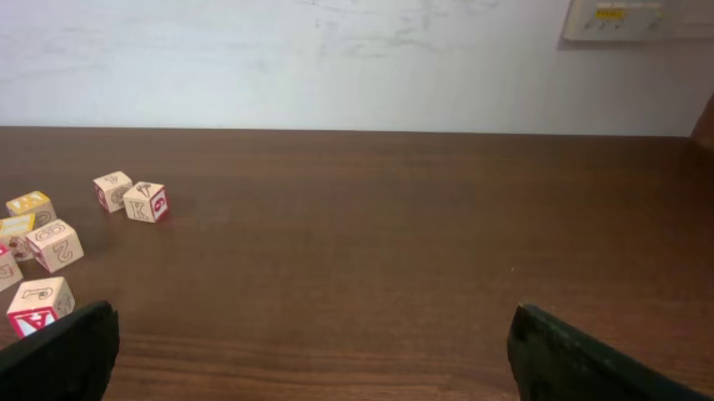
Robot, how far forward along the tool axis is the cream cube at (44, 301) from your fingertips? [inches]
5.8
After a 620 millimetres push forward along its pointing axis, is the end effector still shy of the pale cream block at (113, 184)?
no
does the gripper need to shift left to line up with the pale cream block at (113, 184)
yes
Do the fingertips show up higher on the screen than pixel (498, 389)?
yes
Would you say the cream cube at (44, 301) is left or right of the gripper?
left
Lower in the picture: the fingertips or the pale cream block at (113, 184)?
the fingertips
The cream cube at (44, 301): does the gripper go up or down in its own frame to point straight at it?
down
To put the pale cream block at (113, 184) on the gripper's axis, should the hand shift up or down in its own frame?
down
